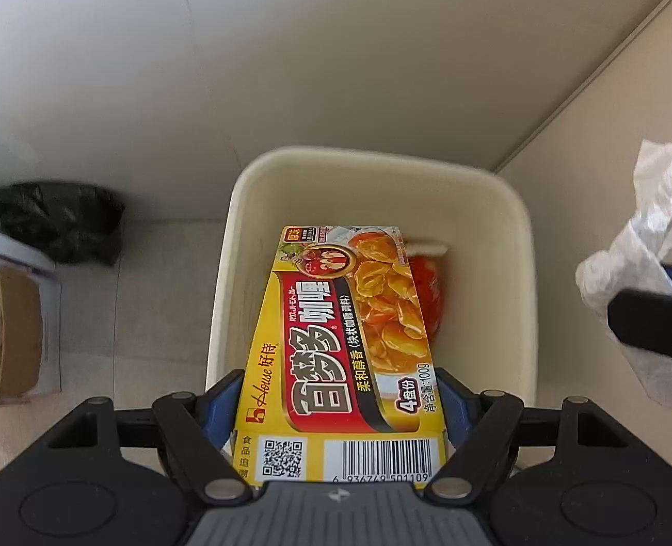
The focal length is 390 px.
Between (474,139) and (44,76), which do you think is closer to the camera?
(44,76)

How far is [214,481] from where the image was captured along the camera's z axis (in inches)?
2.43

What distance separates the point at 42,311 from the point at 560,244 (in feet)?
2.646

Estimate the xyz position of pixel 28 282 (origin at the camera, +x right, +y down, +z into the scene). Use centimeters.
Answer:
(-54.9, 1.1, 52.1)

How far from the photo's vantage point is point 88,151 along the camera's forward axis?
400 millimetres

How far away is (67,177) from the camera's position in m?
0.457

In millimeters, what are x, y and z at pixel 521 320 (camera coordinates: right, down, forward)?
(130, 33, 247)

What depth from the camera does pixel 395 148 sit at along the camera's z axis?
42.7 cm

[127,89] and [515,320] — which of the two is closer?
[515,320]

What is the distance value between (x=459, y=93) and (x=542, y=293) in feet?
0.728

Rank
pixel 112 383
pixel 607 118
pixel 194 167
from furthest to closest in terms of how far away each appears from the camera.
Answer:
pixel 112 383, pixel 194 167, pixel 607 118

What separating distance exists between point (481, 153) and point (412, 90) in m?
0.145

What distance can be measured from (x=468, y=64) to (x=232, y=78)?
0.679 feet

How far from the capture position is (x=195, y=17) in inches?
8.94

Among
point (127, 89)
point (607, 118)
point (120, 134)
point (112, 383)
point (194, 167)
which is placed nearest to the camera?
point (607, 118)

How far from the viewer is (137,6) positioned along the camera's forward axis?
0.670 ft

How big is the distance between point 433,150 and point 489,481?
1.366 ft

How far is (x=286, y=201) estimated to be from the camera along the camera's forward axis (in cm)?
30.0

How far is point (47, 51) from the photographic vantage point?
220 mm

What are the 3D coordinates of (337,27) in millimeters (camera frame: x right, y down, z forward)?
(1, -187, 249)

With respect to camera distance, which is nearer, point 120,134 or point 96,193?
point 120,134

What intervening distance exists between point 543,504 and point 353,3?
11.45 inches

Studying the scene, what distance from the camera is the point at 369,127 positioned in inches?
15.20
